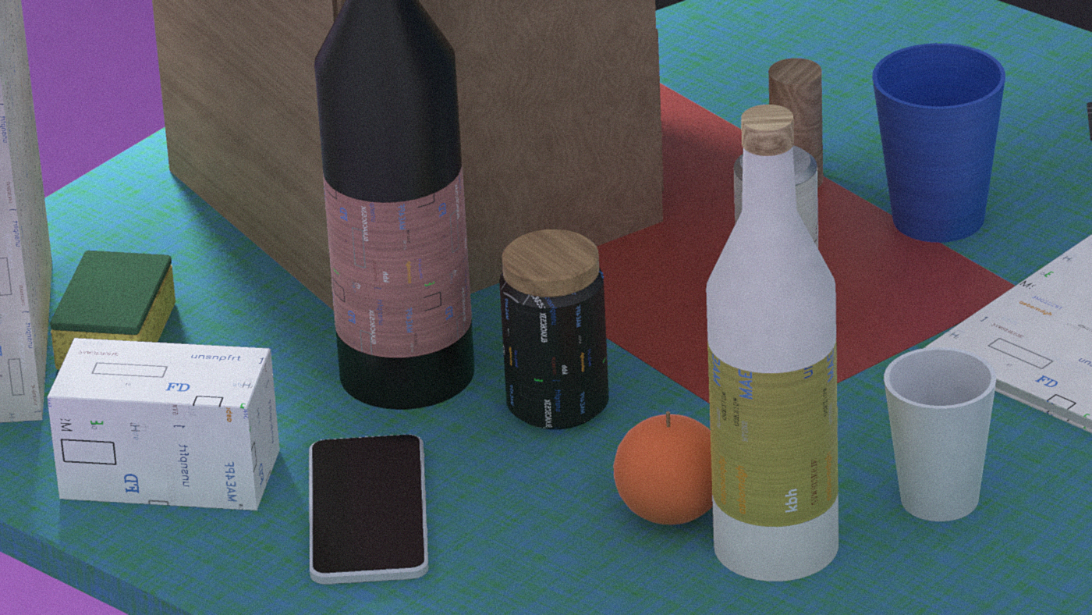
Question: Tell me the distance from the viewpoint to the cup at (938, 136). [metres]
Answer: Roughly 3.0 metres

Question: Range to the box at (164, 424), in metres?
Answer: Roughly 2.8 metres

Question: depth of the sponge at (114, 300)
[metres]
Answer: Roughly 3.0 metres

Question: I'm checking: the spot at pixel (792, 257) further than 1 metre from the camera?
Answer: Yes

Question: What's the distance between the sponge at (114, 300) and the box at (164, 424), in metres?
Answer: Roughly 0.2 metres

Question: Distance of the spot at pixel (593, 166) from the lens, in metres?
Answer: Roughly 3.1 metres

